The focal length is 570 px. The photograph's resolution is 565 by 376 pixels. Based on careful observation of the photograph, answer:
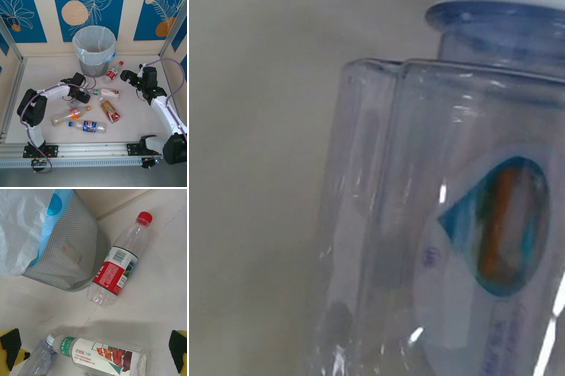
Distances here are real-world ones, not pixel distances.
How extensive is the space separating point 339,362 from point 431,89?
0.061m

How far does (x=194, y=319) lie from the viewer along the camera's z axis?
127mm

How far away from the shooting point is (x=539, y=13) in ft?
0.242

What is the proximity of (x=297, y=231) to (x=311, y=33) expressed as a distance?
0.041m

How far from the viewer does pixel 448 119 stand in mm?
111

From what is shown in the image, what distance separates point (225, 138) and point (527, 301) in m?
0.071

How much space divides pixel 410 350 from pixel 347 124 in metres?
0.049

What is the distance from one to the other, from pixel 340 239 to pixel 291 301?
0.017m

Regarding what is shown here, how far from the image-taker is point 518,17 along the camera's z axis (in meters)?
0.076

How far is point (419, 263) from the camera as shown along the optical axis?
116mm

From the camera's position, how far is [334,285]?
122 mm

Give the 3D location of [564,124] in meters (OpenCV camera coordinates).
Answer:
(0.037, -0.013, 0.109)

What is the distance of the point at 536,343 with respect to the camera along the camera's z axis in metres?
0.115

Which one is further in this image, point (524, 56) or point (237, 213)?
point (237, 213)

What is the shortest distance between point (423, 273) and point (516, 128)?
35 mm

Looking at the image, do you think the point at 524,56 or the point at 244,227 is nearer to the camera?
the point at 524,56

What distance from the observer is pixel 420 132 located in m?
0.115

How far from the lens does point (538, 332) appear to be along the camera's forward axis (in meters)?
0.115

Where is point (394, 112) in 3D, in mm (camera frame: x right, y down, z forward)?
(4, -15, 118)

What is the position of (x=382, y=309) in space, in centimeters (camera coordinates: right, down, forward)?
(0.1, 2.6, 12.0)
